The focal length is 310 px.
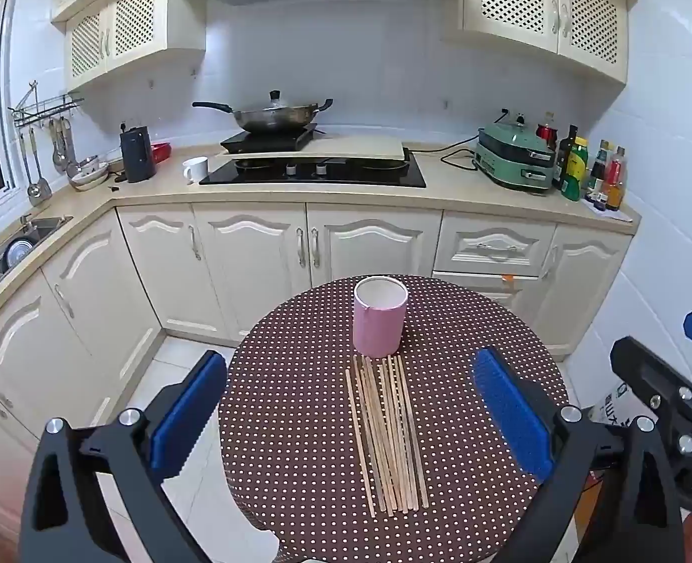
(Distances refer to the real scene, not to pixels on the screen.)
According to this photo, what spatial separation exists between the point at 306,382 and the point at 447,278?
67.5 cm

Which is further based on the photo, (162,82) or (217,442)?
(162,82)

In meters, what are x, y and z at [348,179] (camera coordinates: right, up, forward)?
(0.007, 0.311, 0.905)

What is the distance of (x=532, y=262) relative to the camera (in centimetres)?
89.8

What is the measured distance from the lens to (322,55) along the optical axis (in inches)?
40.55

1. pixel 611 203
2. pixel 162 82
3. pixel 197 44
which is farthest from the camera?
pixel 162 82

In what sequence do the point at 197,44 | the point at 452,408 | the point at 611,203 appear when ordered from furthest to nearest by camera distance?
the point at 197,44, the point at 611,203, the point at 452,408

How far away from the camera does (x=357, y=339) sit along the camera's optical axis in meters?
0.479

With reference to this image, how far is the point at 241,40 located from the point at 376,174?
0.901m

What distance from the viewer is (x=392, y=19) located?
2.970 feet

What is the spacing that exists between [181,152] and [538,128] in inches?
65.93

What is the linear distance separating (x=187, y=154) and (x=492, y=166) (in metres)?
1.366

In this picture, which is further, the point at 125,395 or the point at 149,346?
the point at 149,346

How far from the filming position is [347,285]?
63.7 centimetres

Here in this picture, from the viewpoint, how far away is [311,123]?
112.0 cm

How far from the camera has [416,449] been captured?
0.349m

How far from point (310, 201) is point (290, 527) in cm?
77.6

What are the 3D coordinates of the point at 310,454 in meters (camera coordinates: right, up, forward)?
(-0.045, -0.220, 0.348)

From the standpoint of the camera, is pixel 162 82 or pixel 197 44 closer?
pixel 197 44

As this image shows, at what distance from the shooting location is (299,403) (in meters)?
0.413

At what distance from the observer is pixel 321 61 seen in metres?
1.048

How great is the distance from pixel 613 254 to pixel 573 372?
60.1 centimetres

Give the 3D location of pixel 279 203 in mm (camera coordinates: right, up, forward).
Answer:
(-194, 228, 870)
